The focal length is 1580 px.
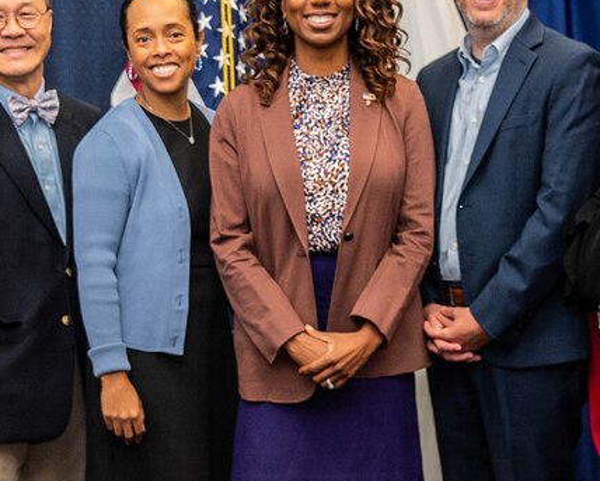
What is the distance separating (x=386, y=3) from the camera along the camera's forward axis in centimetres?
335

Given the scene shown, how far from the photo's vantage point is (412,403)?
3.36 m

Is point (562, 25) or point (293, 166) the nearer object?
point (293, 166)

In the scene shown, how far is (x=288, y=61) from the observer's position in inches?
134

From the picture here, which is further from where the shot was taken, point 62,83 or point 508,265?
point 62,83

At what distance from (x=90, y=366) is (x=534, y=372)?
0.99 metres

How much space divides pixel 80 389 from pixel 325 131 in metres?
0.82

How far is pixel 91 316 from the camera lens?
10.9 ft

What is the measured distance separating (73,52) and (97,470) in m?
1.90

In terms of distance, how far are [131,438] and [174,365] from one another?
0.18 m

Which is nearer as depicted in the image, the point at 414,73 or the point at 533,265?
the point at 533,265

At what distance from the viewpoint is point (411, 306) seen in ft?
10.8

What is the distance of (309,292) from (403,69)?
1.39m

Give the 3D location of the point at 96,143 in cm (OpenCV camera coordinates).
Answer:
(-43, -20, 337)

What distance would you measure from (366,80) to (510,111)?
1.05 feet

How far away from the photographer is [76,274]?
3422 mm

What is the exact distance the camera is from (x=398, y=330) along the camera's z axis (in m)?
3.29

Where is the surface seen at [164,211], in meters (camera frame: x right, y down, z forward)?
(-0.28, -0.06, 3.35)

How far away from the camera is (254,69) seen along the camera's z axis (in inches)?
134

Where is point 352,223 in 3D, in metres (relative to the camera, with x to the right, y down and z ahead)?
(0.11, -0.03, 3.28)

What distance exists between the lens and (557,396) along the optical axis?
321 cm
